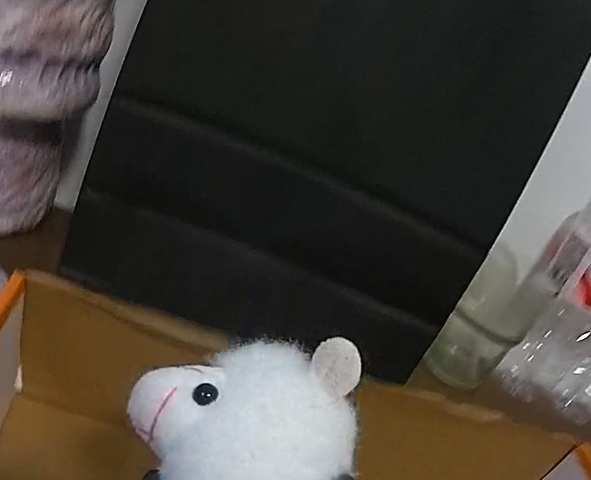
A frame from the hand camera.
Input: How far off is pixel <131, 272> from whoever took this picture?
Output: Depth: 38.6 centimeters.
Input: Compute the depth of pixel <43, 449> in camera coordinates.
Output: About 25.2 centimeters.
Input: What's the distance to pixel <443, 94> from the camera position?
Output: Estimated at 34.7 centimeters.
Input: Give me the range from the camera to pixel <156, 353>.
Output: 27.1 centimeters or so.
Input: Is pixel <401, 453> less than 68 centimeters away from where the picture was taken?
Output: Yes.
